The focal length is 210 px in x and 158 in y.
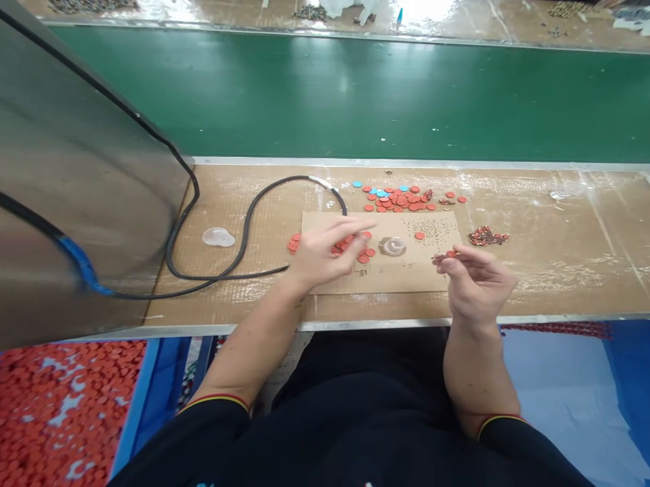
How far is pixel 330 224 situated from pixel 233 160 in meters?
0.351

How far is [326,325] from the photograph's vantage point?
328 mm

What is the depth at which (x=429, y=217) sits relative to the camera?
0.378 metres

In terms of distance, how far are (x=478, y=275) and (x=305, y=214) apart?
0.300m

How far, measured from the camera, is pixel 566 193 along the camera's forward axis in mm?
376

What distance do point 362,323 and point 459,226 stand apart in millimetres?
289

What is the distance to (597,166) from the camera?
40.4 centimetres

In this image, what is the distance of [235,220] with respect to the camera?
408 millimetres

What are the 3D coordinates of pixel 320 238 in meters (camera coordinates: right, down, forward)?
(-0.003, -0.007, 0.226)

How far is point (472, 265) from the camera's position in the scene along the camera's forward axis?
23.3 centimetres

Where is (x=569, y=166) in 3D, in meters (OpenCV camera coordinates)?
(0.553, -0.231, 0.408)

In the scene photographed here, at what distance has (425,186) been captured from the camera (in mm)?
404

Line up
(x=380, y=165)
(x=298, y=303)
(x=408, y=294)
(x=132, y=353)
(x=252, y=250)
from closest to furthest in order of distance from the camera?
(x=298, y=303) < (x=408, y=294) < (x=252, y=250) < (x=380, y=165) < (x=132, y=353)

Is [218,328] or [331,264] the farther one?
[218,328]

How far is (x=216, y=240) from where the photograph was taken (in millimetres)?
369

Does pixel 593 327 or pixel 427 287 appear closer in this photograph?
pixel 427 287

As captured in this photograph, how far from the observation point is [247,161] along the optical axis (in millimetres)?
454

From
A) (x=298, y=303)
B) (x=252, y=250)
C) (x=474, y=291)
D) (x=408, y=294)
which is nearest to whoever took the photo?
(x=474, y=291)

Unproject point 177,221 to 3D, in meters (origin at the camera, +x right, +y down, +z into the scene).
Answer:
(-0.254, -0.050, 0.412)

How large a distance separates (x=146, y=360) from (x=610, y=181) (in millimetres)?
1063

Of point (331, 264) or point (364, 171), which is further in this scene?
point (364, 171)

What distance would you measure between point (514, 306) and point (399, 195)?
0.327 metres

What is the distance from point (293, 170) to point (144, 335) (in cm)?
43.5
